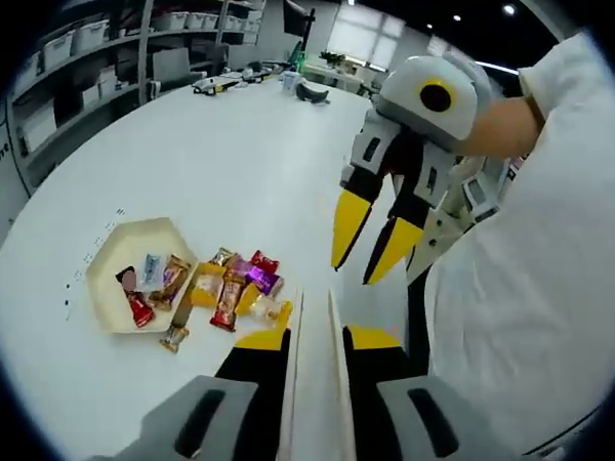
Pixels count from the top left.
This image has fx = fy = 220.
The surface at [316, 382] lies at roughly 23.5 centimeters from the camera.
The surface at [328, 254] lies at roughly 38.0 centimeters from the camera.
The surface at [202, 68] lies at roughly 219.3 centimeters from the camera.
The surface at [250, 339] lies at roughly 9.1 centimeters from the camera.
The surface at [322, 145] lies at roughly 65.2 centimeters from the camera.
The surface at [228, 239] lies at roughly 35.5 centimeters from the camera.
